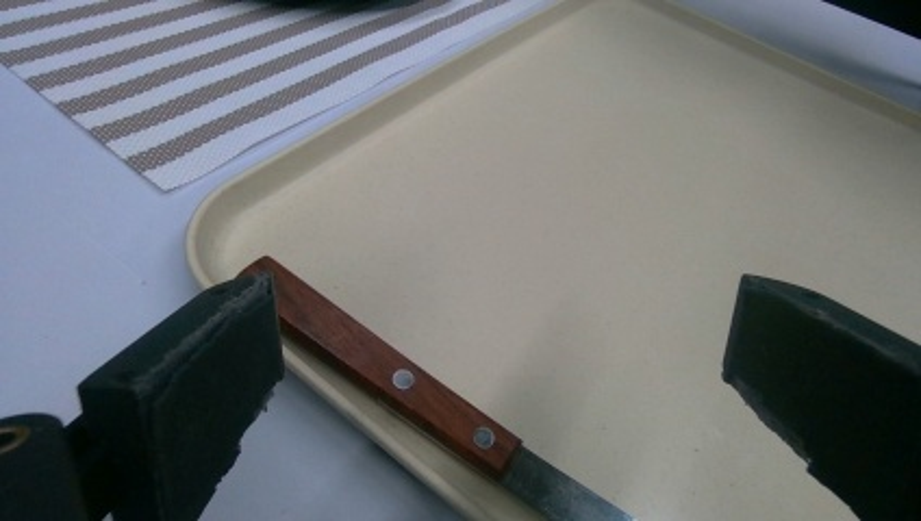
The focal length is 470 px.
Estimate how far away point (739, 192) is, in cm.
24.0
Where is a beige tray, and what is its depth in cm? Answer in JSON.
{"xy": [533, 215], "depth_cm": 20.1}
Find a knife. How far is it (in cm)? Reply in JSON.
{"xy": [326, 333], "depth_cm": 14.0}
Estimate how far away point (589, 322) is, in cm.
17.2
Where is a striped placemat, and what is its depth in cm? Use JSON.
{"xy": [183, 79], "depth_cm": 21.6}
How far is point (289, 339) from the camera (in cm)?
14.3
